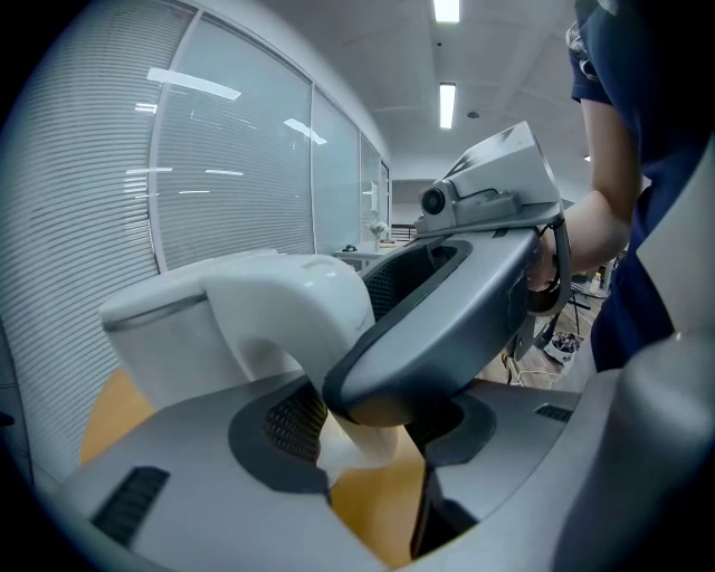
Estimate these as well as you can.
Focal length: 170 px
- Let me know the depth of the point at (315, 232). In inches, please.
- It's 51.0 in away.
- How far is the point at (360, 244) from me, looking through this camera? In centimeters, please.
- The depth is 198.4 cm.
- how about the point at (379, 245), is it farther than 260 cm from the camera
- Nope
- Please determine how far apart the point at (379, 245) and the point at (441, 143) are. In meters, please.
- ~3.190 m
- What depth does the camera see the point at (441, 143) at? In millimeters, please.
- Around 2689 mm.
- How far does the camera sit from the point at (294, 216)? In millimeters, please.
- Roughly 1060 mm.
